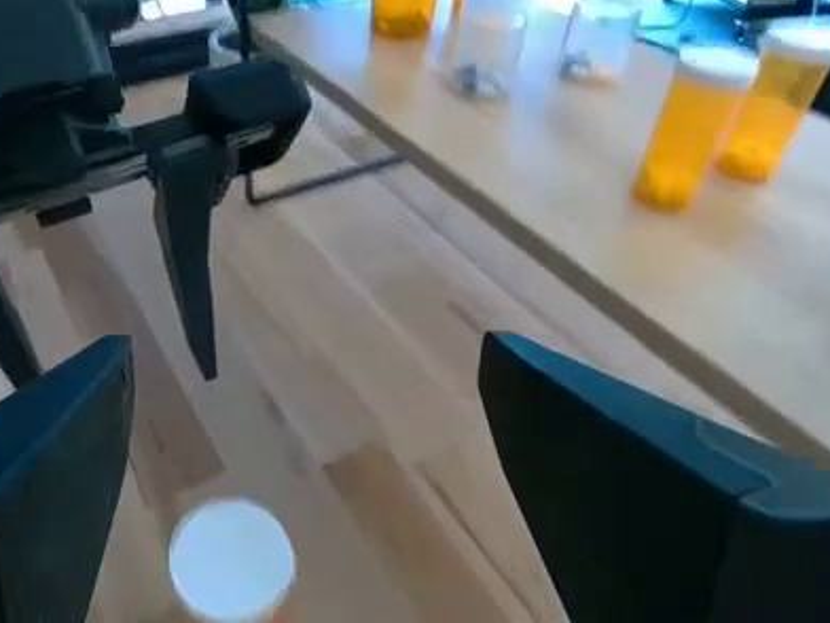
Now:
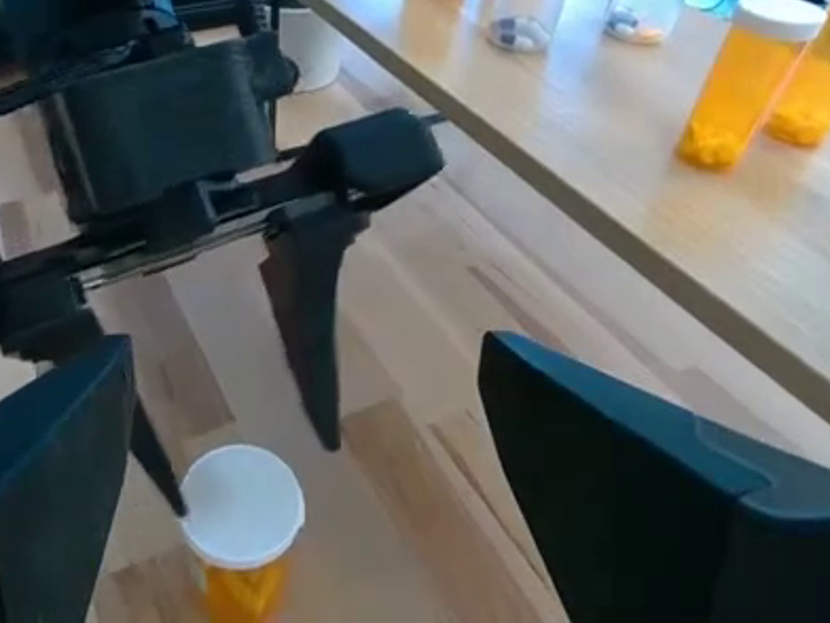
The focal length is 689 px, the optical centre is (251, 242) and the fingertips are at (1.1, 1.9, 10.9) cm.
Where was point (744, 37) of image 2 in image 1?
[686, 85]
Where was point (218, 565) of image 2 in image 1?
[212, 620]
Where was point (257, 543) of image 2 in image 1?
[248, 598]
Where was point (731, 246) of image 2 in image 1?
[687, 284]
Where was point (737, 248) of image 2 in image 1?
[693, 286]
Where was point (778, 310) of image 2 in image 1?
[732, 345]
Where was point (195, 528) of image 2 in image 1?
[187, 587]
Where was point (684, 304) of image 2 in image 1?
[646, 343]
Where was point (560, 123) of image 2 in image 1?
[522, 168]
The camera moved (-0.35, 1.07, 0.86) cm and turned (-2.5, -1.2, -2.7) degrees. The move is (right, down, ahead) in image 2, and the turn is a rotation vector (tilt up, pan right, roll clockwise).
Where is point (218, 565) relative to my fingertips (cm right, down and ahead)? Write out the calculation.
Match in image 1: (212, 620)
Lens distortion: small, but there's too little parallax to triangulate reliably
Estimated depth ~ 23.4 cm
Right of the camera = (x - centre x) * depth / focal length = (218 - 251) * 23.4 / 689 = -1.1 cm
Down from the camera = (y - centre y) * depth / focal length = (565 - 242) * 23.4 / 689 = 11.0 cm
Offset = (right, down, depth) - fingertips = (-1.1, 11.0, 23.4) - (1.1, 1.9, 10.9) = (-2.2, 9.1, 12.5) cm
If I closed now, would that point be between the fingertips? no
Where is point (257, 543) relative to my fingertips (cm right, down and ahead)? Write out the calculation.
Match in image 1: (248, 598)
Lens distortion: small, but there's too little parallax to triangulate reliably
Estimated depth ~ 23.5 cm
Right of the camera = (x - centre x) * depth / focal length = (257 - 251) * 23.5 / 689 = 0.2 cm
Down from the camera = (y - centre y) * depth / focal length = (543 - 242) * 23.5 / 689 = 10.3 cm
Offset = (right, down, depth) - fingertips = (0.2, 10.3, 23.5) - (1.1, 1.9, 10.9) = (-0.9, 8.4, 12.6) cm
If I closed now, would that point be between the fingertips? no
